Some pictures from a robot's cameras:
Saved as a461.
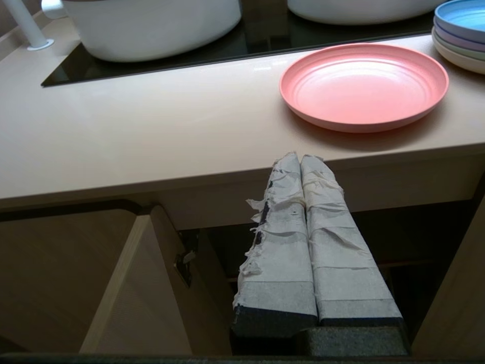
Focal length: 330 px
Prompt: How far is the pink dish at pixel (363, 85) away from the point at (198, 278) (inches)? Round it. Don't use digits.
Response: fifteen inches

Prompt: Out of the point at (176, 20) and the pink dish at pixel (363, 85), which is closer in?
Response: the pink dish at pixel (363, 85)

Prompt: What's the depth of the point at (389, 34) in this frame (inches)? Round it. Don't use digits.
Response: twenty-one inches

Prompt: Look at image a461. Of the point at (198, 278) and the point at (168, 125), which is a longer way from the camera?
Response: the point at (198, 278)

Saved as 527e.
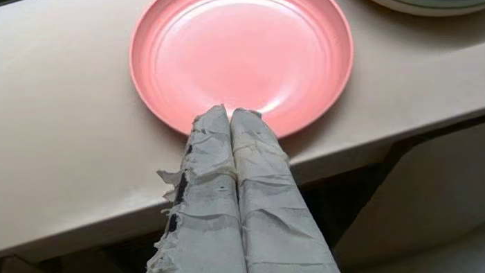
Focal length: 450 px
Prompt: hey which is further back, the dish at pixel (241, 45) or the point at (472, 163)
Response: the point at (472, 163)

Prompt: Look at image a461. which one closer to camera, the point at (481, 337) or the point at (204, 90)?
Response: the point at (204, 90)

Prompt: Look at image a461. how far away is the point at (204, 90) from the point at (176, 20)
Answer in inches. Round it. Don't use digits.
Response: six inches

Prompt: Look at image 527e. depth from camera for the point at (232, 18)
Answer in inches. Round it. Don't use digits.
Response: eighteen inches

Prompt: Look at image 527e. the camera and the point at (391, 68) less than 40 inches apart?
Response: yep

